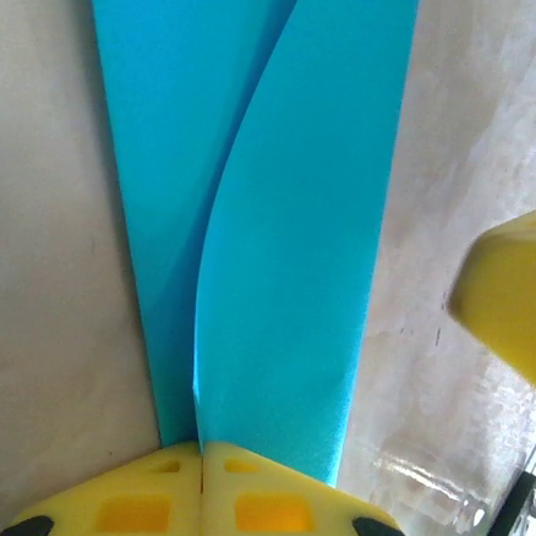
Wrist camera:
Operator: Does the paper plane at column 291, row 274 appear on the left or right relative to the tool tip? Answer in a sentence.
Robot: The answer is right.
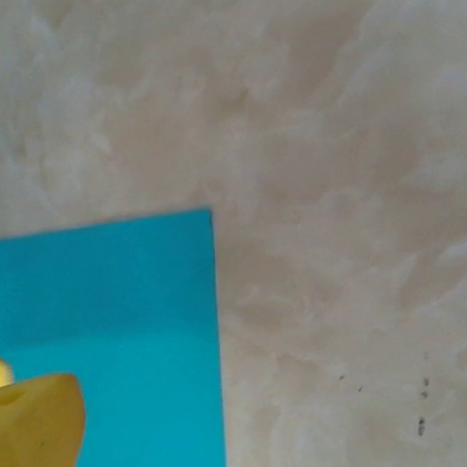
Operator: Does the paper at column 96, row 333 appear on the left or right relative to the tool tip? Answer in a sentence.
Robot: The answer is left.
